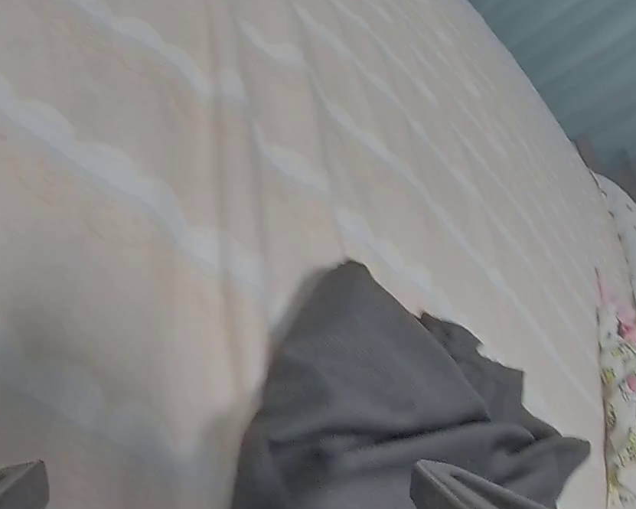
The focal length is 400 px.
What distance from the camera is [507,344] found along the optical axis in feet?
1.05

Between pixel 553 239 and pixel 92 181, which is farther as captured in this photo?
pixel 553 239

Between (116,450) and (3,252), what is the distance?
0.231ft

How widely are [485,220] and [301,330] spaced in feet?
0.93

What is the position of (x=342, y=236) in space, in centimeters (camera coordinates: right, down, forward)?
(1.3, -1.0, 21.2)

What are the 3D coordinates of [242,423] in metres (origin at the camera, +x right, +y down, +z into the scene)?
(-0.025, 0.061, 0.134)

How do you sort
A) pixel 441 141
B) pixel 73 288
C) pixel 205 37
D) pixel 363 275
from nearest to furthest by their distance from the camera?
pixel 73 288 → pixel 363 275 → pixel 205 37 → pixel 441 141

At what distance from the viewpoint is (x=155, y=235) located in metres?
0.13

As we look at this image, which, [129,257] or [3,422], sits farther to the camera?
[129,257]

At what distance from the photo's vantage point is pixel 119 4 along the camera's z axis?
6.40 inches

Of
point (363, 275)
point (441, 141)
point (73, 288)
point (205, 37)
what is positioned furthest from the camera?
point (441, 141)

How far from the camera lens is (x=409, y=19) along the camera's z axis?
48.1 centimetres

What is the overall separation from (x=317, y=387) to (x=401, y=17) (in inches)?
18.84

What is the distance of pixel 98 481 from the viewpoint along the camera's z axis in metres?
0.09

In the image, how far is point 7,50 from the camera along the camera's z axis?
115mm

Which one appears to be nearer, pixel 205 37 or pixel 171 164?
pixel 171 164

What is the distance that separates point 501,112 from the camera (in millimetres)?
627

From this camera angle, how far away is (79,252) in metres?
0.11

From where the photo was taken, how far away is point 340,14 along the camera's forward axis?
0.33m

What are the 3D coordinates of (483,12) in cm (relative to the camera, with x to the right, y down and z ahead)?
(65.9, -90.4, 137.7)

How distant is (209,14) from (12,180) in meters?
0.15

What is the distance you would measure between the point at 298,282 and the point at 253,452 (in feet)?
0.26

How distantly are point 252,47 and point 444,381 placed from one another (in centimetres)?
20.6
